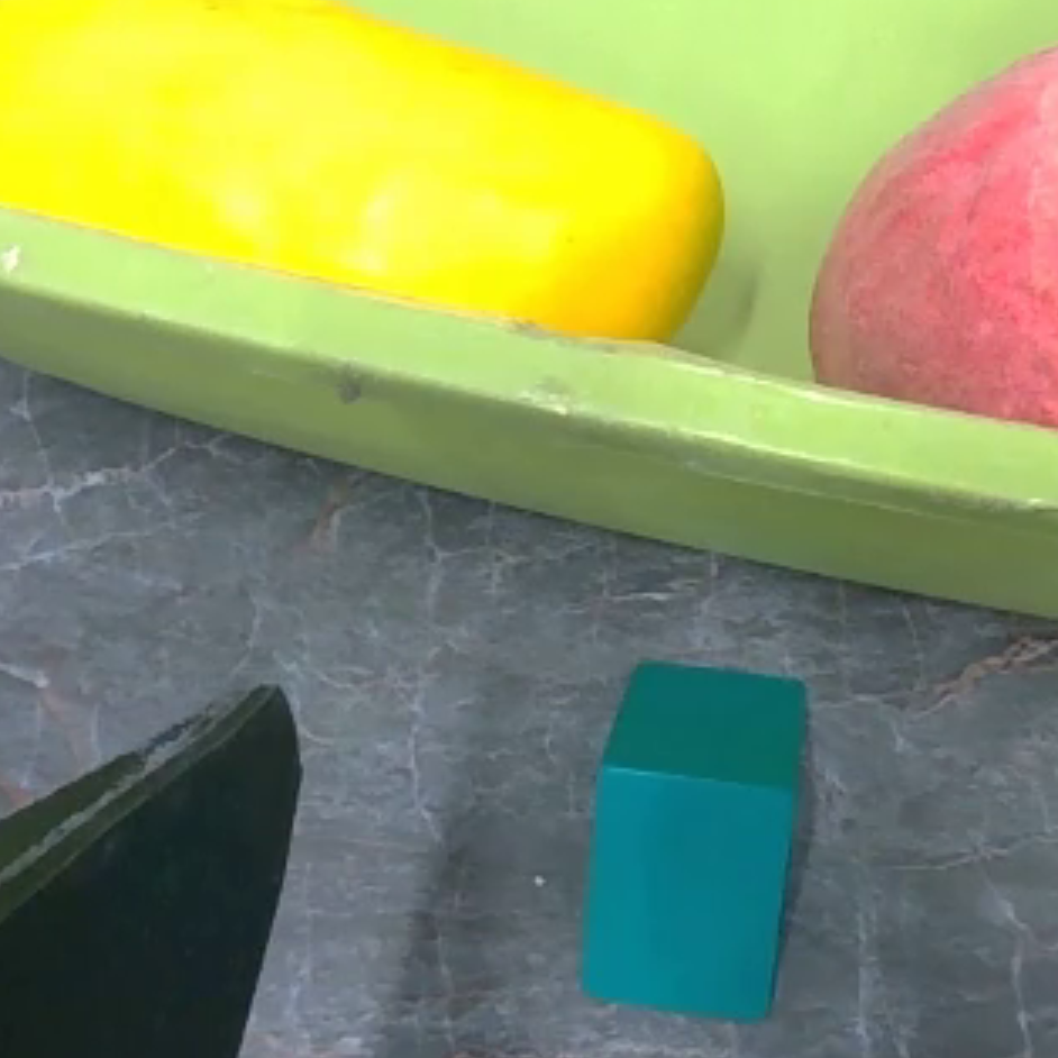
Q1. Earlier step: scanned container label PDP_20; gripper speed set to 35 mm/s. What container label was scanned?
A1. The scanned container label was PDP_20.

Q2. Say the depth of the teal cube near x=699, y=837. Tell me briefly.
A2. I'd say 7.3 inches.

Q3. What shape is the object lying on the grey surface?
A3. It is a rectangular block with flat faces and slightly rounded edges.

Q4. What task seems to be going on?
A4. The gripper seems to be picking up or placing a small block on the table, though the photo alone doesn't confirm which.

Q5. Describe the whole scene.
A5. A light green container holding a smooth yellow object and a round pinkish-red one sits on a grey, veined surface. A teal block lies on the surface in front of it, and a dark gripper finger reaches in from the lower left.

